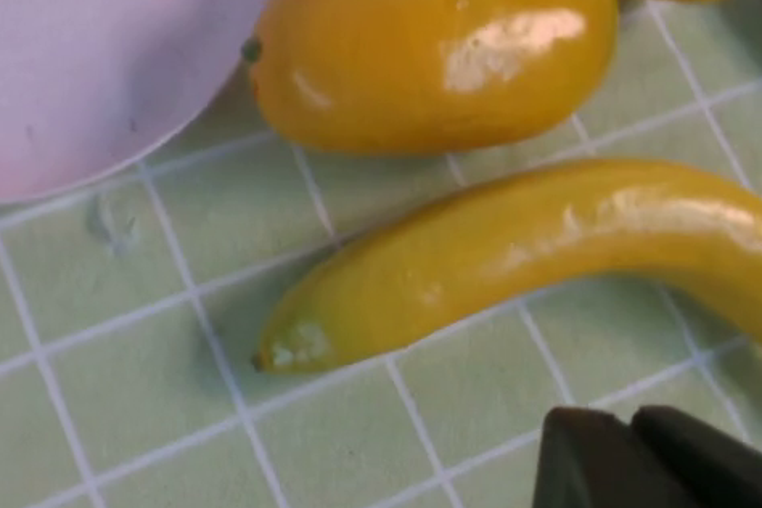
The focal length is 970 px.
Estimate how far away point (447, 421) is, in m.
0.29
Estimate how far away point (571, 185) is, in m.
0.28
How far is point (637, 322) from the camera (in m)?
0.31
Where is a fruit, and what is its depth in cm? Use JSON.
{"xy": [417, 44], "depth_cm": 26.2}
